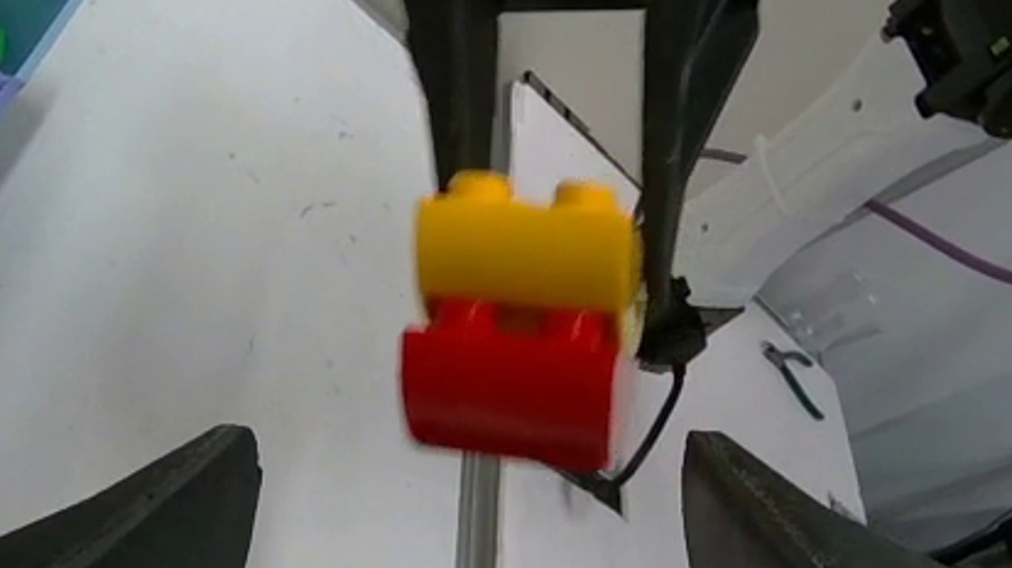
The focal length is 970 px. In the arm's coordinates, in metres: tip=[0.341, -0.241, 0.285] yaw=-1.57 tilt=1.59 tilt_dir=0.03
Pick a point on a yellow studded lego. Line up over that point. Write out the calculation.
Yellow studded lego: pixel (498, 248)
Going straight down, the gripper lands at: (464, 450)
Error right in the image ≈ -0.016 m, ignoring height (the point only appears right of the landing spot because of the viewpoint)
Error up in the image ≈ 0.017 m
Image right, in the arm's axes = (cos(yaw), sin(yaw)) = (cos(-1.57), sin(-1.57)) = (0.001, -1.000)
Image up, in the arm's axes = (-sin(yaw), cos(yaw)) = (1.000, 0.001)
Move = error right * image right + error up * image up = -0.016 * (0.001, -1.000) + 0.017 * (1.000, 0.001) = (0.017, 0.016) m
Goal = tip + move = (0.341, -0.241) + (0.017, 0.016) = (0.358, -0.225) m
Length of the move = sqrt(0.017^2 + 0.016^2) = 0.023 m
Lined up already (within 0.02 m)? 0.023 >= 0.02, so no
